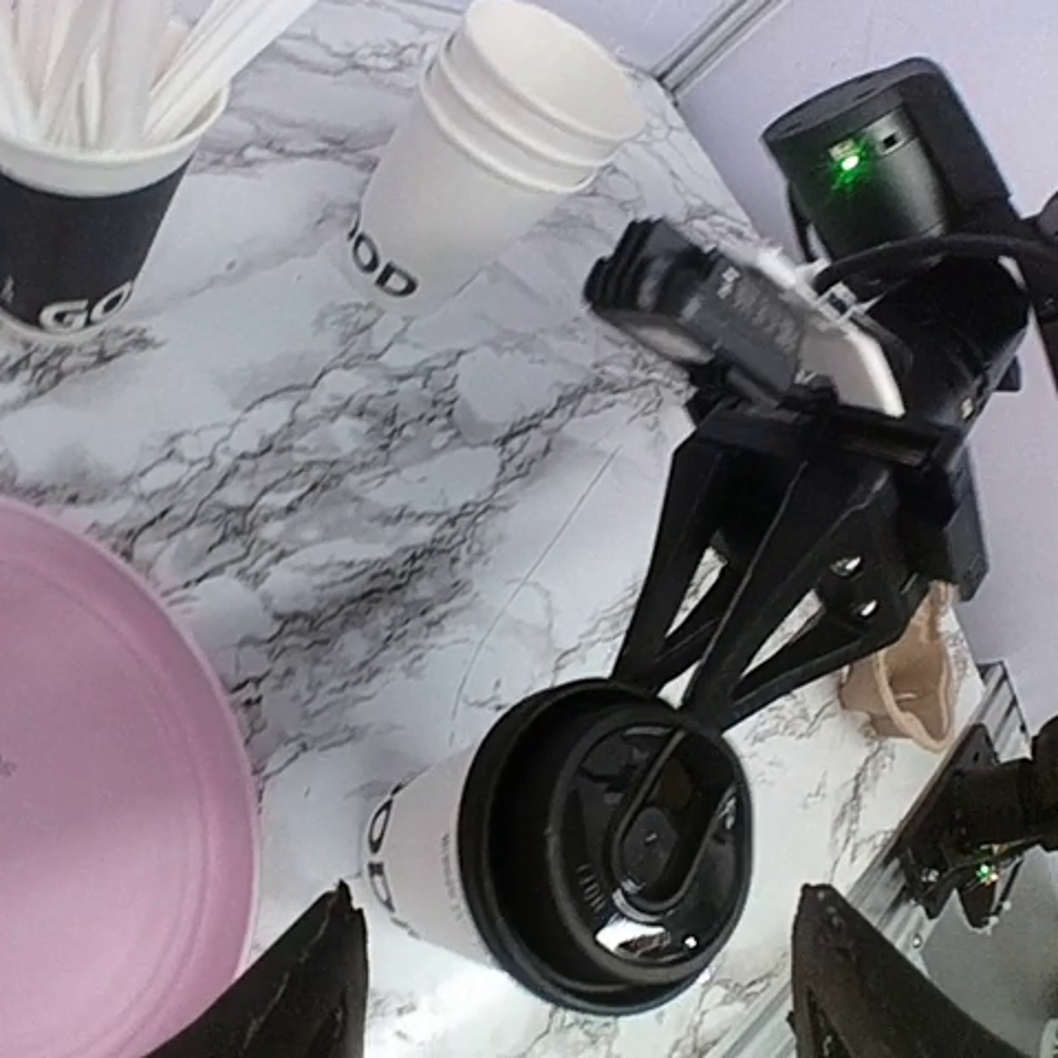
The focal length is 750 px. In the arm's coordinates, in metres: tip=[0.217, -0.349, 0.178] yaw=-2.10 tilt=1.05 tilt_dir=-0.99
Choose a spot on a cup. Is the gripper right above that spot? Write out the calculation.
Cup: at (580, 851)
Spot straight below the gripper: (261, 888)
Offset right in the image ≈ 0.038 m
Offset up in the image ≈ 0.014 m
Image right, in the arm's axes = (cos(yaw), sin(yaw)) = (cos(-2.10), sin(-2.10)) = (-0.505, -0.863)
Image up, in the arm's axes = (-sin(yaw), cos(yaw)) = (0.863, -0.505)
Move = offset right × image right + offset up × image up = 0.038 × (-0.505, -0.863) + 0.014 × (0.863, -0.505) = (-0.007, -0.040) m
Target = tip + move = (0.217, -0.349) + (-0.007, -0.040) = (0.210, -0.389) m
Length of the move = √((-0.007)² + (-0.040)²) = 0.041 m
Lined up (within 0.02 m)? 0.041 ≥ 0.02, so no
